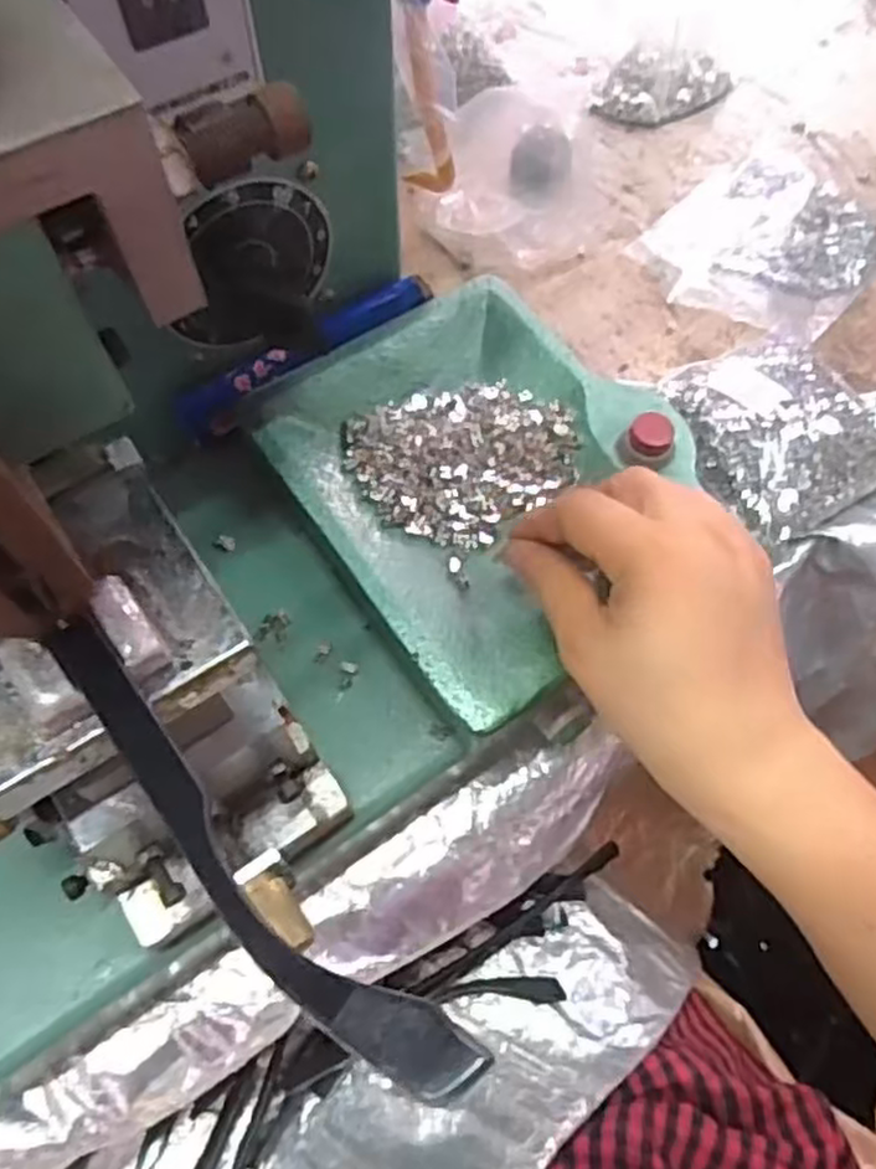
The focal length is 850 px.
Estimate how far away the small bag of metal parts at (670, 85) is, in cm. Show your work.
Edge pixels: (605, 78), (730, 92)
Real span ≈ 8.9 cm
Span in the image = √((730 − 605)² + (92 − 78)²) = 126 px
Distance = focal length × real span ÷ span in the image = 850 × 8.9 ÷ 126 = 60.0 cm
